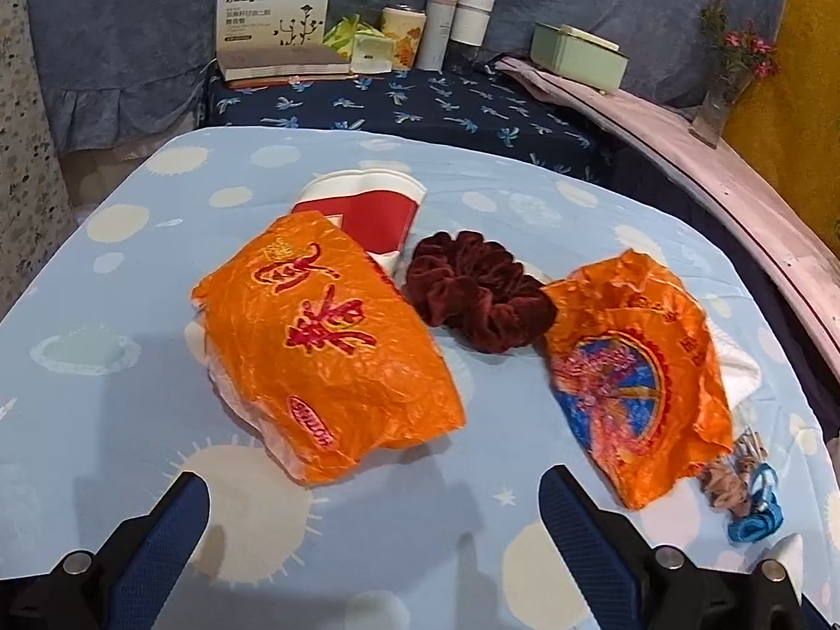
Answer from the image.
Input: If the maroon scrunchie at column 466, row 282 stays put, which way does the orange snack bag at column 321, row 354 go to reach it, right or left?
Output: Right
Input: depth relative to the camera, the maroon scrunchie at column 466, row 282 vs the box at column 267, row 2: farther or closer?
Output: Closer
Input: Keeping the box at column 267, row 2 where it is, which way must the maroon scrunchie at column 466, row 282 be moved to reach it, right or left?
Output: Left
